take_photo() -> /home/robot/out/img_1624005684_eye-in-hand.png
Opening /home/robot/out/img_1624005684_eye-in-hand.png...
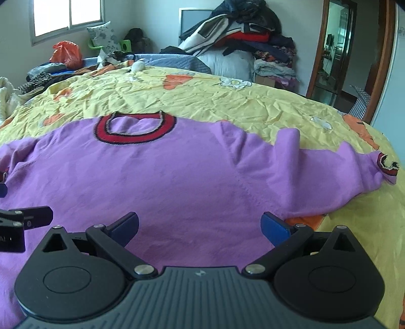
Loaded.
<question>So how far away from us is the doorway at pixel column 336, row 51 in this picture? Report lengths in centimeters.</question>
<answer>266.1 cm</answer>
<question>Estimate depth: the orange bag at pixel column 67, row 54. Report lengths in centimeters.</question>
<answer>103.2 cm</answer>
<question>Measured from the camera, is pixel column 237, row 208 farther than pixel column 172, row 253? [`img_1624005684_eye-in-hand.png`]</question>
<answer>Yes</answer>
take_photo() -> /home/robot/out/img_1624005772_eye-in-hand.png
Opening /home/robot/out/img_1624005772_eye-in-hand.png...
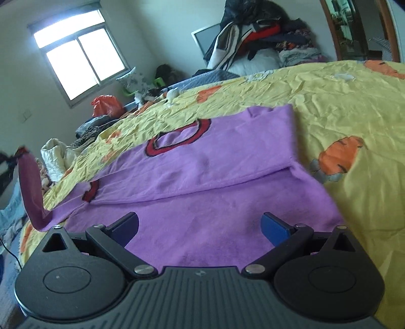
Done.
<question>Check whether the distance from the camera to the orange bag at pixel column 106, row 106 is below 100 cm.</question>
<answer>No</answer>
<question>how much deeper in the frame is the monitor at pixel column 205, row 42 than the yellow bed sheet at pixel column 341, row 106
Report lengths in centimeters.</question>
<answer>196.4 cm</answer>
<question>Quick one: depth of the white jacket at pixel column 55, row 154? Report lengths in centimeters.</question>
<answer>74.2 cm</answer>
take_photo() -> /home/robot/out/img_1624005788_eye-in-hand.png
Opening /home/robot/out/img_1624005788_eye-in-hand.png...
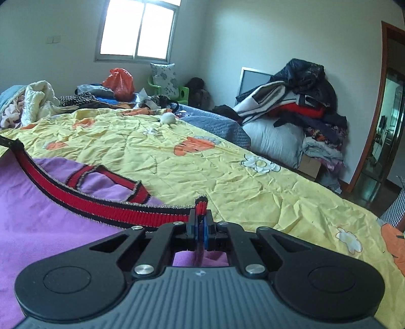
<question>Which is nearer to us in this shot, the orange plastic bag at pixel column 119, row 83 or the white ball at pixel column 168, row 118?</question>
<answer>The white ball</answer>
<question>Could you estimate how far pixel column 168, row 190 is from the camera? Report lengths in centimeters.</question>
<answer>32.4 cm</answer>
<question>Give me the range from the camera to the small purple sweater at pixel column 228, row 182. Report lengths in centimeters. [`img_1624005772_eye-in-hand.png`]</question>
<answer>22.5 cm</answer>
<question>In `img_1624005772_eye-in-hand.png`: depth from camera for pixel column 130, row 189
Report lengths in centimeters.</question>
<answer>32.1 cm</answer>
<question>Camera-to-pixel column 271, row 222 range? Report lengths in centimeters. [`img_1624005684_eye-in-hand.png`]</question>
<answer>11.3 cm</answer>
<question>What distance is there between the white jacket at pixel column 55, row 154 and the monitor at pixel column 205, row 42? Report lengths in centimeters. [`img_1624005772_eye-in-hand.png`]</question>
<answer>237.0 cm</answer>
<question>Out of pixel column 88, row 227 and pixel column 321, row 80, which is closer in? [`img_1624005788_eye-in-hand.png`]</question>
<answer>Pixel column 88, row 227</answer>
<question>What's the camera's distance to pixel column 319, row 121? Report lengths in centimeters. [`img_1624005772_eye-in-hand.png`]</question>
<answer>23.8 cm</answer>
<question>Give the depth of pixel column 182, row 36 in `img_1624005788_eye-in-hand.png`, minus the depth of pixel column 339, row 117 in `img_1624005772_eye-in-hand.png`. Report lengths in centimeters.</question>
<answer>216.0 cm</answer>
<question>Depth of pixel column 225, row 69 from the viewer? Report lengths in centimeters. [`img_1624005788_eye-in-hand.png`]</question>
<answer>249.9 cm</answer>
